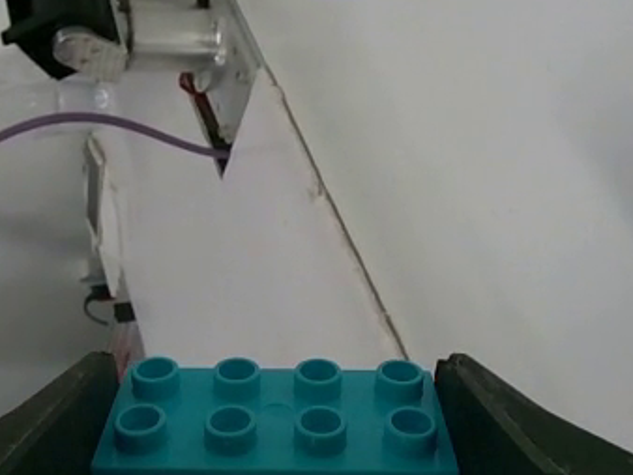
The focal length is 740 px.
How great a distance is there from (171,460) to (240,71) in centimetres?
50.2

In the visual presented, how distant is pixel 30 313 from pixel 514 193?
4.107 feet

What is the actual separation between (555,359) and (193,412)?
234 mm

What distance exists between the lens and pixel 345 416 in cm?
12.9

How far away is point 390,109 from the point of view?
1.397 feet

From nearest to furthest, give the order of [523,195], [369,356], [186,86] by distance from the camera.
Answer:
1. [523,195]
2. [369,356]
3. [186,86]

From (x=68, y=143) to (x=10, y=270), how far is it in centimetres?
31.4

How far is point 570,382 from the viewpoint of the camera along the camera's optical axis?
32.2cm

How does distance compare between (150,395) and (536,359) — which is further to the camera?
(536,359)

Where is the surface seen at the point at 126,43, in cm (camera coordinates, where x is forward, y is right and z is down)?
(58.7, -15.2, -15.4)

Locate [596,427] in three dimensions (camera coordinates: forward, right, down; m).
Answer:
(0.311, 0.118, 0.080)

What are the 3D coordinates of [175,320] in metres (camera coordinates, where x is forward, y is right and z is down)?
(0.827, -0.160, 0.095)

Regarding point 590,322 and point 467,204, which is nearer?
point 590,322

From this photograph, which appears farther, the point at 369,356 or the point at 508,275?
the point at 369,356

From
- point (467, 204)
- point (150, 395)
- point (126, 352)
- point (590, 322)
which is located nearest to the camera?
point (150, 395)

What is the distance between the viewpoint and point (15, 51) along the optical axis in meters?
0.545

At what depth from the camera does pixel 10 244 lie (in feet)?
4.081

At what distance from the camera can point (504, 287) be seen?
1.160 ft

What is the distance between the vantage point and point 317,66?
497 mm

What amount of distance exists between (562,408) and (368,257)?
0.548 feet

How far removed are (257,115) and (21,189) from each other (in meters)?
0.720

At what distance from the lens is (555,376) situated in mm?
329

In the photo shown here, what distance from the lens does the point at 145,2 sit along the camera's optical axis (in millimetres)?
595
